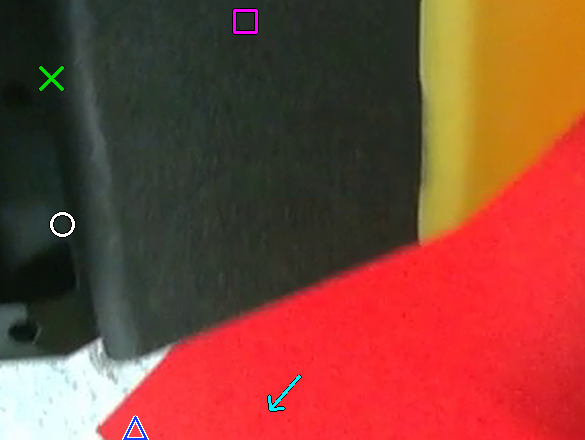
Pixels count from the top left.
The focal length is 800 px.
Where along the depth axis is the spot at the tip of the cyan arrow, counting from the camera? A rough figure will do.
about 16 centimeters
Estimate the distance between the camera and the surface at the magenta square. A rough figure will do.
about 7 centimeters
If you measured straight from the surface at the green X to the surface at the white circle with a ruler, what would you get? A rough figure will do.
about 2 centimeters
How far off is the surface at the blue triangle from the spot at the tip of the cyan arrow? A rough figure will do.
about 5 centimeters
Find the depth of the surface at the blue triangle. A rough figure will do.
about 19 centimeters
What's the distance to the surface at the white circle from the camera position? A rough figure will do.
about 9 centimeters
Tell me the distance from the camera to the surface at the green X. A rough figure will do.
about 7 centimeters
